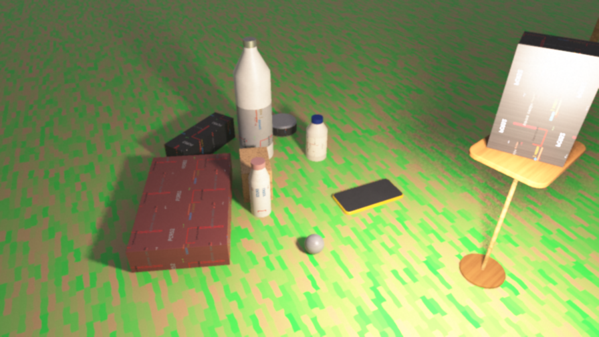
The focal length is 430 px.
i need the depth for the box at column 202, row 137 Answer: I'd say 1102 mm.
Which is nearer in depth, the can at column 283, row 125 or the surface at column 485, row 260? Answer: That would be the surface at column 485, row 260.
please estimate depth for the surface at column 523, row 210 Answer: Roughly 974 mm from the viewpoint.
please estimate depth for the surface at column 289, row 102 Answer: It's about 1396 mm away.
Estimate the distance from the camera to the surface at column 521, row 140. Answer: 630 mm or so.
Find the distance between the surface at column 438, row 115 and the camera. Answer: The depth is 1330 mm.
